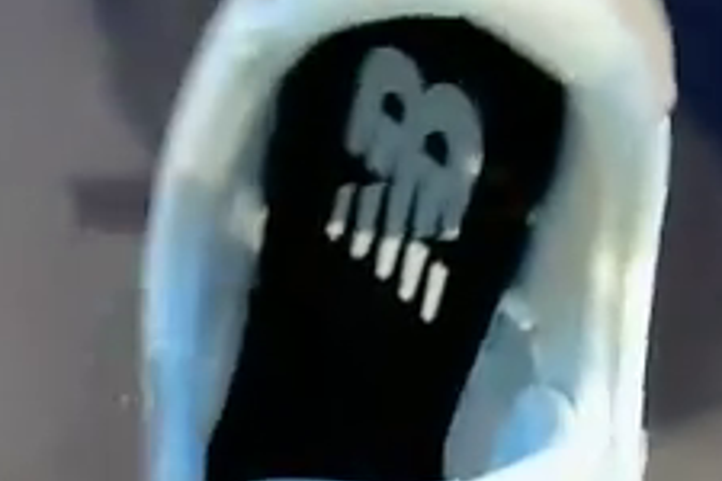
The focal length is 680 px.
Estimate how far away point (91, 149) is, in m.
0.184
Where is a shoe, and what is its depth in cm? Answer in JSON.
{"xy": [402, 238], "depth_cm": 15.1}
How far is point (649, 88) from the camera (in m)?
0.073
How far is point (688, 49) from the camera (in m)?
0.166
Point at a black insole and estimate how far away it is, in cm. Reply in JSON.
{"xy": [415, 129], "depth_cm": 14.0}
